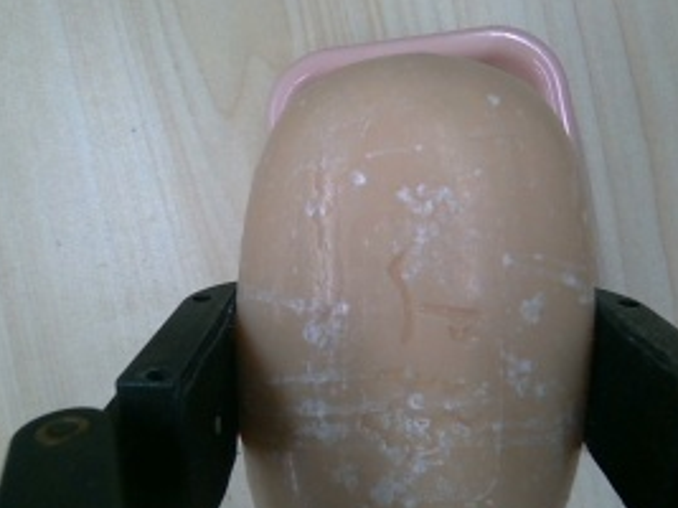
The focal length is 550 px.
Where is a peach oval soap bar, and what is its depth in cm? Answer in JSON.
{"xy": [415, 290], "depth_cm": 6.7}
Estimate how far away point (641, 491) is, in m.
0.072
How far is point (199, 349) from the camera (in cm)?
7.1
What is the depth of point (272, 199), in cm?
7.4
